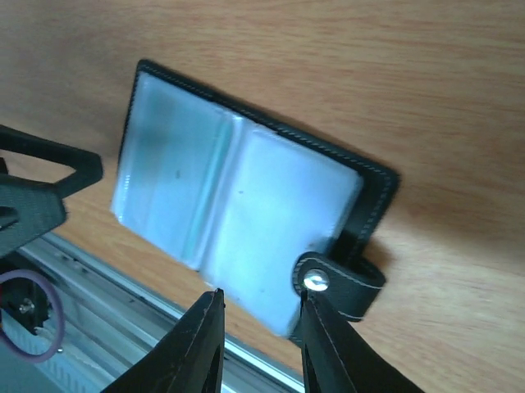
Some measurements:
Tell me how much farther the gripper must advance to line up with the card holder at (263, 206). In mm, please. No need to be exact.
67
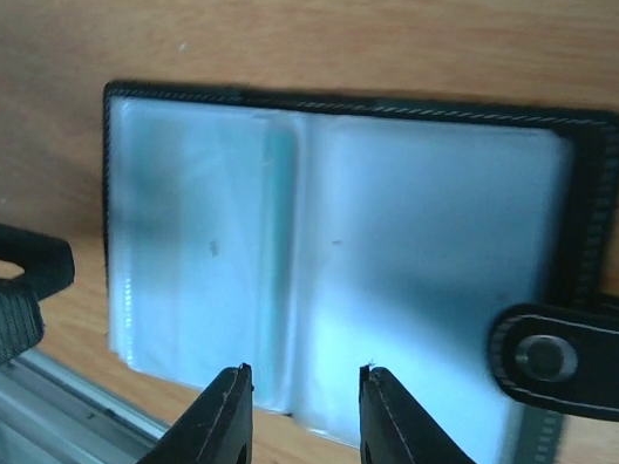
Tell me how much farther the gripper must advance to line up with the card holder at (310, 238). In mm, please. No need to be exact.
44
